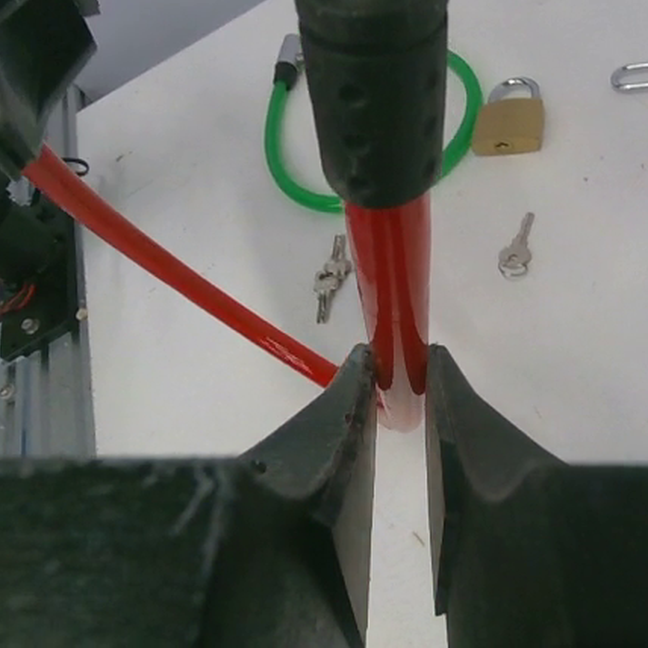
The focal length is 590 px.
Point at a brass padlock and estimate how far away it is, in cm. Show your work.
Pixel: (507, 129)
Edges: (479, 116), (544, 116)
Span in pixels = 544 - 479 = 65 px
Actual span: about 4.6 cm
Depth = focal length * actual span / span in pixels = 590 * 4.6 / 65 = 41.8 cm
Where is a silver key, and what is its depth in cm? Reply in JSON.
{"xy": [515, 255], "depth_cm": 36.9}
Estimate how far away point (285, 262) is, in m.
0.436
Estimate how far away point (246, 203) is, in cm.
48.9
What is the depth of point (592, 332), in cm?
32.7
